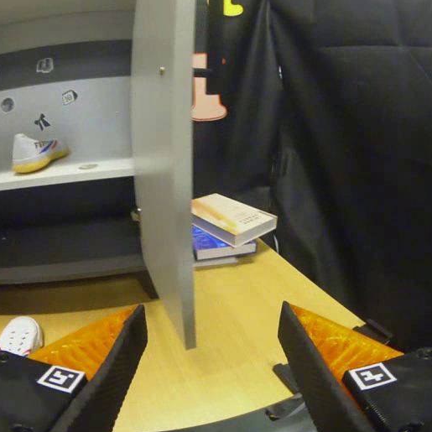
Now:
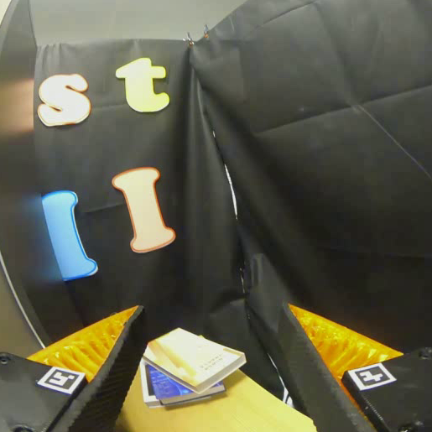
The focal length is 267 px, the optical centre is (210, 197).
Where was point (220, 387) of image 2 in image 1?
[252, 246]
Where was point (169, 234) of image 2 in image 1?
[222, 110]
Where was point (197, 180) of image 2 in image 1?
[254, 77]
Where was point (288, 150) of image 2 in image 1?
[342, 65]
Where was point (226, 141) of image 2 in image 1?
[286, 50]
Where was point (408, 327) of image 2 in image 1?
[409, 228]
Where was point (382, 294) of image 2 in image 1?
[394, 192]
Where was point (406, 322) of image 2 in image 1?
[408, 222]
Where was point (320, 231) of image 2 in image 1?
[353, 131]
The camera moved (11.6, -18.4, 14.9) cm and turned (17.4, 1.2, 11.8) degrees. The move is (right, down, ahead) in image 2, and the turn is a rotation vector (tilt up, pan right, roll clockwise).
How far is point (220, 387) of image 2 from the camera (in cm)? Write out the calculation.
Same point in image 1: (252, 246)
Lens distortion: too large to triangulate
Depth ≈ 47.3 cm
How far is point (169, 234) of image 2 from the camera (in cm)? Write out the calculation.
Same point in image 1: (222, 110)
Lens distortion: too large to triangulate
Depth ≈ 85.5 cm
